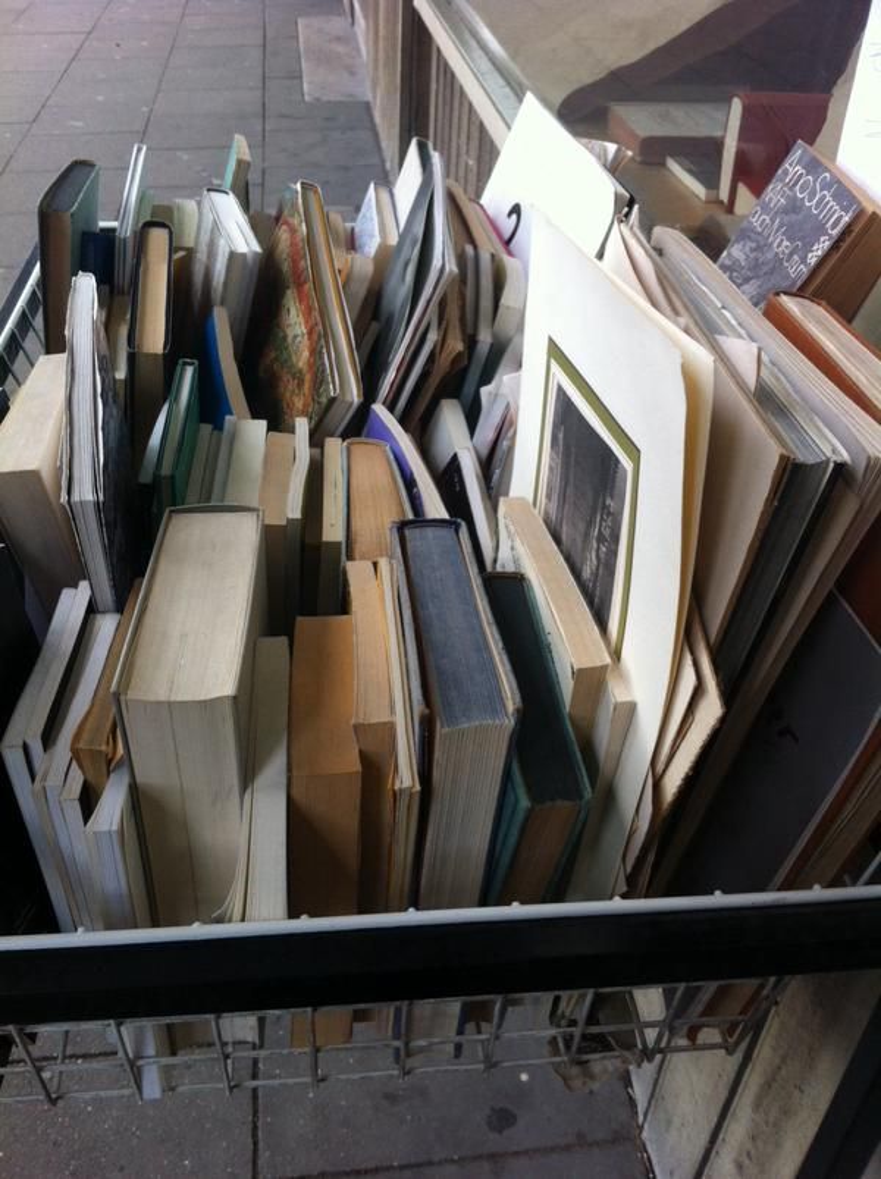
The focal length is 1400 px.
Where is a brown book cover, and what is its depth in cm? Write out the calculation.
Pixel: (372, 731)
Edge pixels: (366, 561), (381, 911)
Size in the image = √((381 - 366)² + (911 - 561)²) = 350 px
Actual size ≈ 14.5 cm
Depth = focal length × actual size / size in the image = 1400 × 14.5 / 350 = 58.0 cm
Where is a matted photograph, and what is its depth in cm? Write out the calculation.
Pixel: (589, 491)
Edge pixels: (551, 341), (618, 655)
Size in the image = √((618 - 551)² + (655 - 341)²) = 321 px
Actual size ≈ 13.7 cm
Depth = focal length × actual size / size in the image = 1400 × 13.7 / 321 = 59.8 cm
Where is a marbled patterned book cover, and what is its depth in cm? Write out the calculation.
Pixel: (292, 331)
Edge pixels: (289, 201), (292, 427)
Size in the image = √((292 - 289)² + (427 - 201)²) = 226 px
Actual size ≈ 12.9 cm
Depth = focal length × actual size / size in the image = 1400 × 12.9 / 226 = 79.9 cm
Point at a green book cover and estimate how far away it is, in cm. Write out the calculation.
Pixel: (536, 761)
Edge pixels: (519, 573), (539, 899)
Size in the image = √((539 - 519)² + (899 - 573)²) = 327 px
Actual size ≈ 13.5 cm
Depth = focal length × actual size / size in the image = 1400 × 13.5 / 327 = 57.8 cm
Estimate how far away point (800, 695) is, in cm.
55.5
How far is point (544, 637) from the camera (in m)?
0.607
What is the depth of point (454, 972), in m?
0.481
